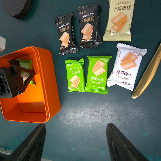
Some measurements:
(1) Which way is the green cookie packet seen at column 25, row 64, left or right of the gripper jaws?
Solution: Left.
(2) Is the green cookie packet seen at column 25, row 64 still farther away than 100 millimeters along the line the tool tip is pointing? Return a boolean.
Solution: True
